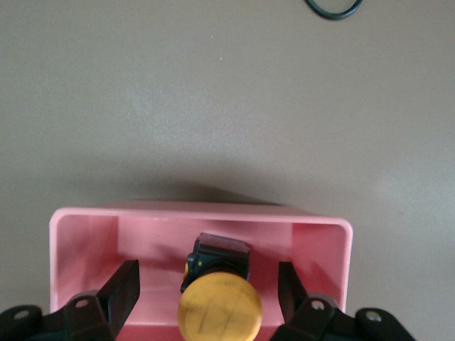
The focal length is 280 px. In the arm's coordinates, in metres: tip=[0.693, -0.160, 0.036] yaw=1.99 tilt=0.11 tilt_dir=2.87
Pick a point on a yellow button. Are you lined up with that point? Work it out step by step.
Yellow button: at (220, 309)
Spot straight below the gripper: (211, 271)
Offset right in the picture: about 0.003 m
Offset up in the picture: about 0.000 m
Picture right, in the arm's axes = (cos(yaw), sin(yaw)) = (cos(1.99), sin(1.99)) = (-0.407, 0.913)
Picture up, in the arm's axes = (-sin(yaw), cos(yaw)) = (-0.913, -0.407)
Move = offset right * picture right + offset up * picture up = 0.003 * (-0.407, 0.913) + 0.000 * (-0.913, -0.407) = (-0.001, 0.003) m
New position = tip + move = (0.693, -0.160) + (-0.001, 0.003) = (0.692, -0.157) m
Length of the move = sqrt((-0.001)^2 + 0.003^2) = 0.003 m
Lined up (within 0.02 m)? 0.003 < 0.02, so yes
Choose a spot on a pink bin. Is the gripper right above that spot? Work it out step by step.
Pink bin: at (153, 232)
Spot straight below the gripper: (211, 271)
Offset right in the picture: about -0.040 m
Offset up in the picture: about 0.016 m
Picture right, in the arm's axes = (cos(yaw), sin(yaw)) = (cos(1.99), sin(1.99)) = (-0.407, 0.913)
Picture up, in the arm's axes = (-sin(yaw), cos(yaw)) = (-0.913, -0.407)
Move = offset right * picture right + offset up * picture up = -0.040 * (-0.407, 0.913) + 0.016 * (-0.913, -0.407) = (0.002, -0.043) m
New position = tip + move = (0.693, -0.160) + (0.002, -0.043) = (0.695, -0.203) m
Length of the move = sqrt(0.002^2 + (-0.043)^2) = 0.043 m
Lined up (within 0.02 m)? 0.043 >= 0.02, so no
